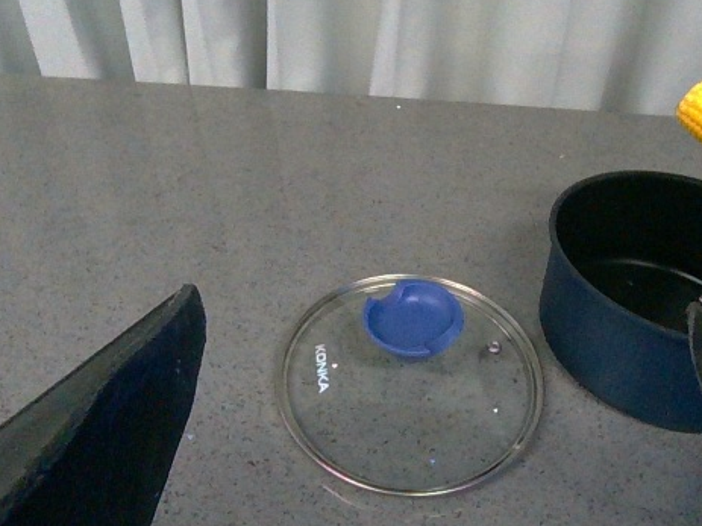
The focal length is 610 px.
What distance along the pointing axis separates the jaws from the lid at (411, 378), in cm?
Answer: 19.4 centimeters
